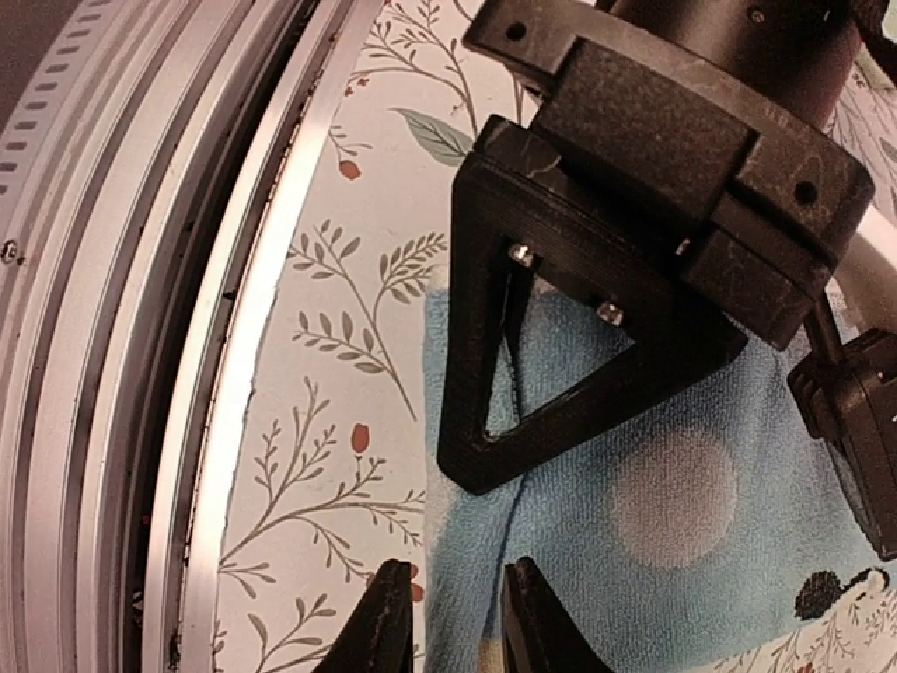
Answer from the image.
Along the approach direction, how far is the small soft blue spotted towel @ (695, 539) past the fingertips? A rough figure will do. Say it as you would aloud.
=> Three centimetres
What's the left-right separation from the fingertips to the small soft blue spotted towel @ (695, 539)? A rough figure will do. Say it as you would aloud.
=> Eight centimetres to the right
